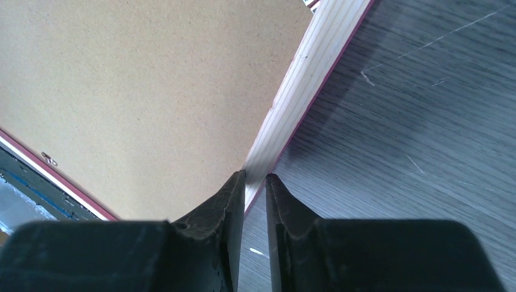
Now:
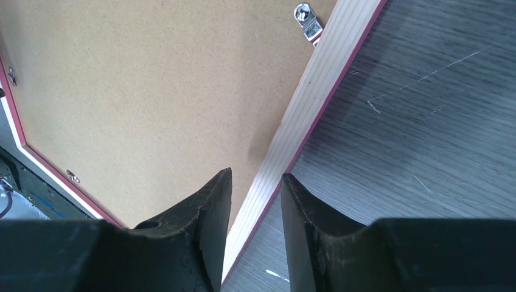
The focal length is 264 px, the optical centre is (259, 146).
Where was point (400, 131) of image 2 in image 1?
[396, 107]
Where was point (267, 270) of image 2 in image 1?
[251, 248]
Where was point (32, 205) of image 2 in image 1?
[5, 182]
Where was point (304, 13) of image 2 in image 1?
out of view
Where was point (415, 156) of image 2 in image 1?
[410, 134]
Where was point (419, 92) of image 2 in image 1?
[420, 61]
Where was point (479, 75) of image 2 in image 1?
[492, 41]
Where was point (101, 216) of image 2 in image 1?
[78, 193]
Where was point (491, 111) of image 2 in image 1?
[500, 84]
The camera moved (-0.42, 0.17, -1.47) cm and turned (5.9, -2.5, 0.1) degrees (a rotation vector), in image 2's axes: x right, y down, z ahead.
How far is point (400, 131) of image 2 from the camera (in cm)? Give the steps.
Match in image 1: (396, 107)
Lens distortion: small
Without the rotation = (396, 107) rotated by (-5.9, 2.5, -0.1) degrees = (409, 134)
Disparity in x = 409 − 400 = 9 px, too small to triangulate
Estimated depth ≈ 12.4 cm
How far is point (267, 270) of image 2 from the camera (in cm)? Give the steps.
Match in image 1: (251, 248)
Lens distortion: small
Without the rotation = (251, 248) rotated by (-5.9, 2.5, -0.1) degrees = (263, 281)
Disparity in y = 281 − 270 = 11 px
Pixels from centre = 281 − 146 = 135 px
Depth = (focal length × move down − pixels from centre × move ahead) / disparity = (264 × 0.17 − 135 × (-1.47)) / 11 = (44.88 − (-198.45)) / 11 = 243.33 / 11 = 22.1 cm
